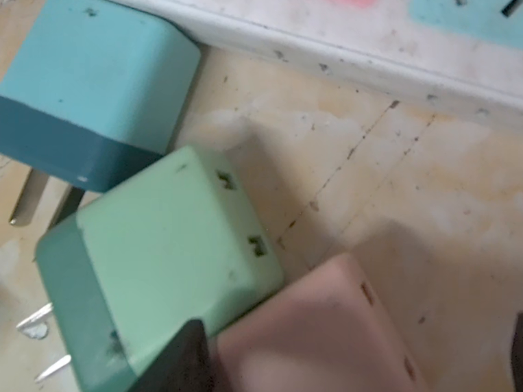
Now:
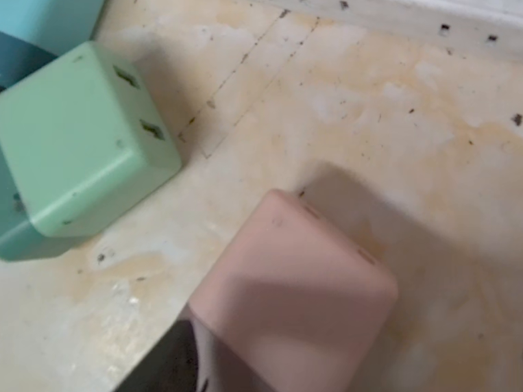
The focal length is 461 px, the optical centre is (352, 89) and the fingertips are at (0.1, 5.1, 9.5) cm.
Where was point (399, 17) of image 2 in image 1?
out of view
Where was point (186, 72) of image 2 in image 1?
[284, 166]
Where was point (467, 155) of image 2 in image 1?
out of view
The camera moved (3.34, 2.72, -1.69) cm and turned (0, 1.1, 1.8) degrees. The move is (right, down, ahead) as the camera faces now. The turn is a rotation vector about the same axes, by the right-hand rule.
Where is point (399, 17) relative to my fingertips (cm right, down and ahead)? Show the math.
Match in image 1: out of view, so can't triangulate
Estimated depth ≈ 13.2 cm
Right of the camera ≈ 1.3 cm
Down from the camera ≈ -1.9 cm
Offset = (right, down, depth) − fingertips = (1.3, -1.9, 13.2) − (0.1, 5.1, 9.5) = (1.2, -7.0, 3.7) cm
Between the fingers? no
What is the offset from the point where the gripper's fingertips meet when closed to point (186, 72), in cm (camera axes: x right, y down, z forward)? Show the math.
Match in image 1: (284, 166)
Lens distortion: small
Corrected for the turn = (284, 166) rotated by (0, -1.1, -1.8) degrees = (277, 168)
Disparity in y = 168 − 72 = 96 px
Pixels from centre = 168 − 89 = 79 px
Depth = (focal length × move down − pixels from centre × move ahead) / disparity = (461 × 2.72 − 79 × (-1.69)) / 96 = (1253.92 − (-133.51)) / 96 = 1387.43 / 96 = 14.5 cm
Right of the camera = (x − centre x) × depth / focal length = (186 − 352) × 14.5 / 461 = -5.2 cm
Down from the camera = (y − centre y) × depth / focal length = (72 − 89) × 14.5 / 461 = -0.5 cm
Offset = (right, down, depth) − fingertips = (-5.2, -0.5, 14.5) − (0.1, 5.1, 9.5) = (-5.3, -5.6, 5.0) cm
Between the fingers? no
